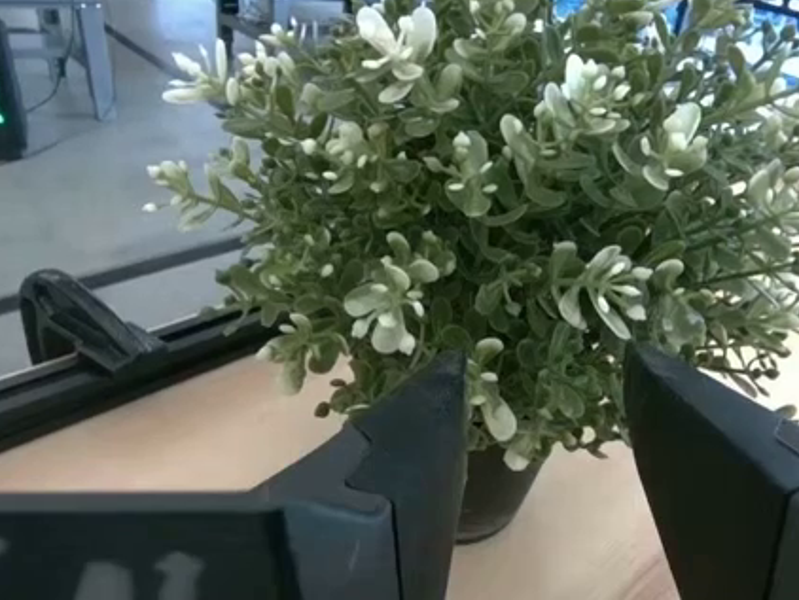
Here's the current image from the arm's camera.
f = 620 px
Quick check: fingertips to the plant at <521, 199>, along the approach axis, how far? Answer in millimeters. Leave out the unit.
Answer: 44
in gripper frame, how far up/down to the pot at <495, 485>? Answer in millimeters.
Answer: 99 down
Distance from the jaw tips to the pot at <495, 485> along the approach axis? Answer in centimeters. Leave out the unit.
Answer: 9.0
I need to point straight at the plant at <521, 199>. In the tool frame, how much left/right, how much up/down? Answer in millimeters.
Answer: 2 left and 21 up
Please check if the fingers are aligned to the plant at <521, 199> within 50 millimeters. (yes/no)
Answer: Yes.
